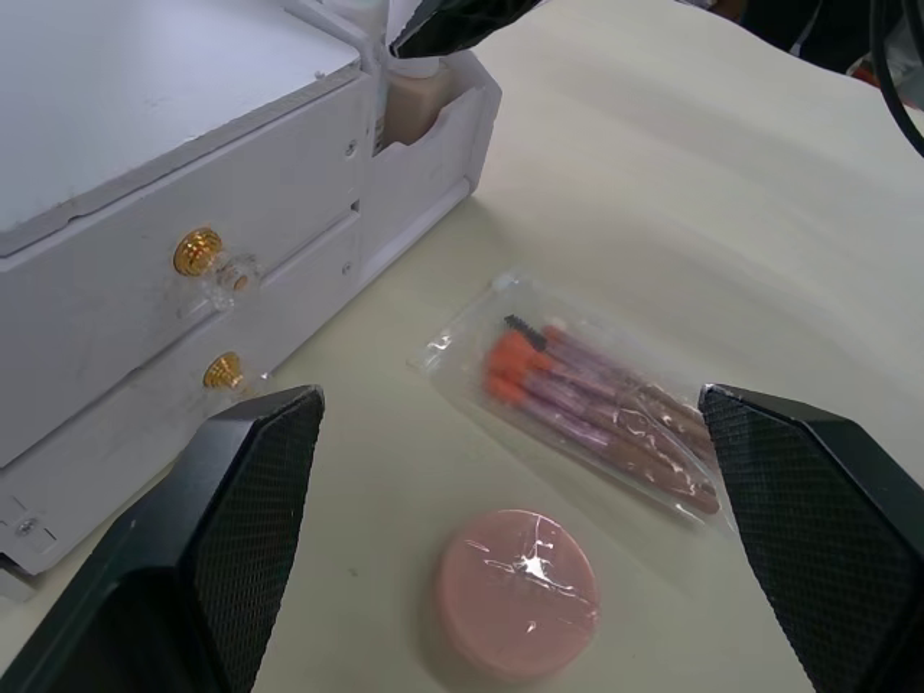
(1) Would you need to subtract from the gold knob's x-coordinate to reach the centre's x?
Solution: No
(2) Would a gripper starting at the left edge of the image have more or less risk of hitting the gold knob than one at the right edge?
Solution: More
